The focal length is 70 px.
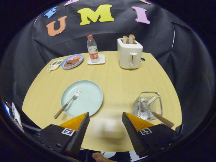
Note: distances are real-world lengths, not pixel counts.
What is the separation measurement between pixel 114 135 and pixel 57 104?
30.7cm

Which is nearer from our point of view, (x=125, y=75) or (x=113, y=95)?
(x=113, y=95)

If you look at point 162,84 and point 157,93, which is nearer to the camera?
point 157,93

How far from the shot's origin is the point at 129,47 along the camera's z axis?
1.015 feet

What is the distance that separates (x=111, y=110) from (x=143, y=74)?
0.286m

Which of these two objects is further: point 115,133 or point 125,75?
point 125,75

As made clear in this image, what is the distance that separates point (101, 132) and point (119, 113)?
0.112 metres

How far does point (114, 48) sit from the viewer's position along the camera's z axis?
68.0 centimetres

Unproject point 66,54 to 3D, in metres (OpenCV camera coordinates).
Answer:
(-0.510, -0.380, 0.744)

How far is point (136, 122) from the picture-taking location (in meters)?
0.091

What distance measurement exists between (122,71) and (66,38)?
2.455ft

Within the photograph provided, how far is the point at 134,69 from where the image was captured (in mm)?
425

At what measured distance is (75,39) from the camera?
606 mm

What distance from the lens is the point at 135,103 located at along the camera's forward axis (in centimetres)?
24.2

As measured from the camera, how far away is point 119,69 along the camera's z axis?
0.434 m

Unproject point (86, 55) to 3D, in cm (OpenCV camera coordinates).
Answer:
(-19.8, -27.3, 61.4)

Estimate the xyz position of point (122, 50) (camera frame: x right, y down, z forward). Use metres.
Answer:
(0.076, -0.179, 0.338)

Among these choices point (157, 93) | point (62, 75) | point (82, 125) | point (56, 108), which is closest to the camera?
point (82, 125)

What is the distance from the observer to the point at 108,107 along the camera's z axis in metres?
0.272

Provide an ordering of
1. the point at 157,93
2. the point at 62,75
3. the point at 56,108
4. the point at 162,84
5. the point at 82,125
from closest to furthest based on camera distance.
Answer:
the point at 82,125 < the point at 157,93 < the point at 56,108 < the point at 162,84 < the point at 62,75

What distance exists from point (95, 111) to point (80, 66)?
0.384 m

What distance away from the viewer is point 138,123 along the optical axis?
0.280 feet

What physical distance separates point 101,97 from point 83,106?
0.092 m
